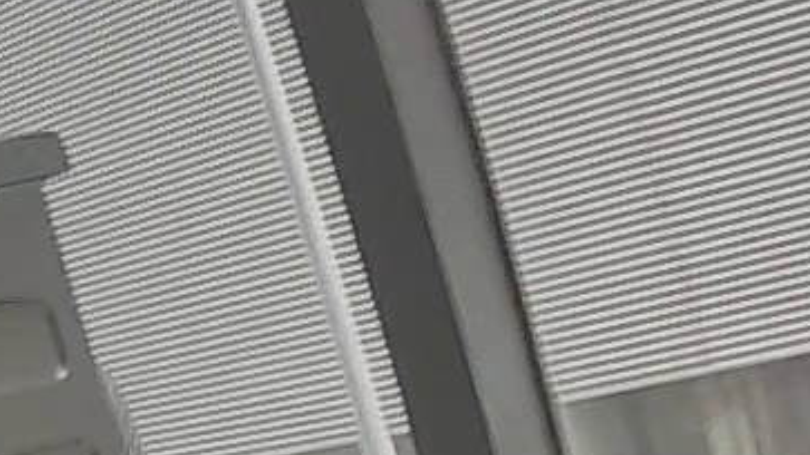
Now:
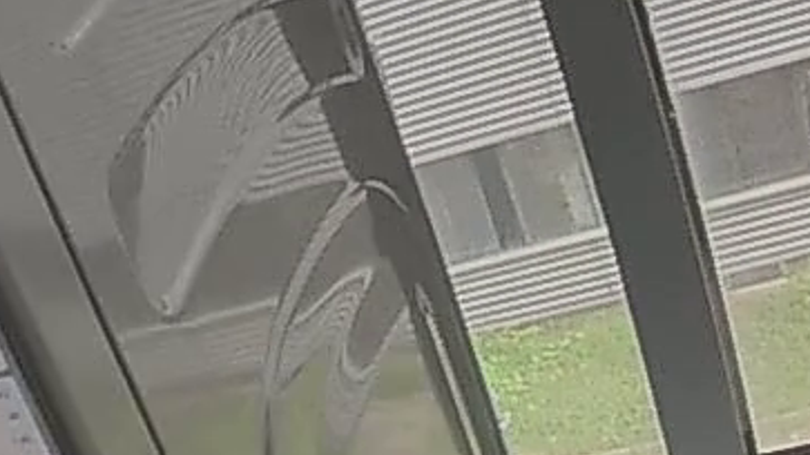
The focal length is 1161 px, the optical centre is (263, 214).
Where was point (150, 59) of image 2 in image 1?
out of view
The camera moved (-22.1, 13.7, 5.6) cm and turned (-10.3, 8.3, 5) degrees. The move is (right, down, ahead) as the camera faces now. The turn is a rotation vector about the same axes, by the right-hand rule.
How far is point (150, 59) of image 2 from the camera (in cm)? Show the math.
Match in image 1: out of view, so can't triangulate
Depth ≈ 36.8 cm
